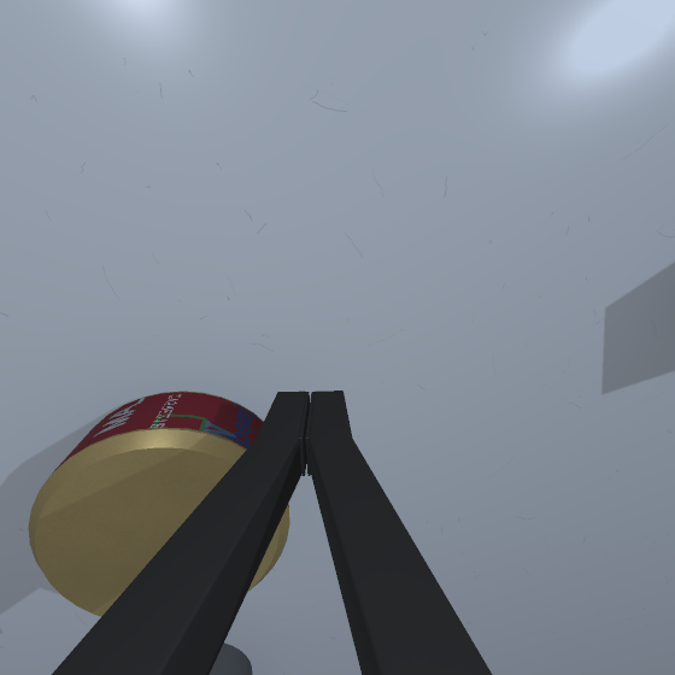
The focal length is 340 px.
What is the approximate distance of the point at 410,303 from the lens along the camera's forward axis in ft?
0.470

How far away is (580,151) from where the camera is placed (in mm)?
137

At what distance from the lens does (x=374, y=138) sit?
0.399ft

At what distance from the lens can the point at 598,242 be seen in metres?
0.151

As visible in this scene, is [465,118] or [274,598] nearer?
[465,118]

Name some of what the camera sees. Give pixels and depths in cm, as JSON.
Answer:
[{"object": "can", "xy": [136, 492], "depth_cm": 10.8}]

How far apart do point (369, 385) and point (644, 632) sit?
32.3 cm

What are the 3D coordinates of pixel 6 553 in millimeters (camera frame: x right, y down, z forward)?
(-142, 93, 144)

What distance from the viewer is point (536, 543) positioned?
206mm

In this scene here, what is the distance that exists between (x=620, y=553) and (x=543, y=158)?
256mm

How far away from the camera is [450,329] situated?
0.494 feet

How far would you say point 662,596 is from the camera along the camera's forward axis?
0.250 meters

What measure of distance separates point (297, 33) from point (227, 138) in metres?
0.039

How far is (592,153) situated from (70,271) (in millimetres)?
205

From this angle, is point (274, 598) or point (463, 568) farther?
point (463, 568)

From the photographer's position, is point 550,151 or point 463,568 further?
point 463,568

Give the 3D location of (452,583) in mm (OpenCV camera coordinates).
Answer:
(69, 148, 203)

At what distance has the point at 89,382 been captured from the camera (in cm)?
12.9
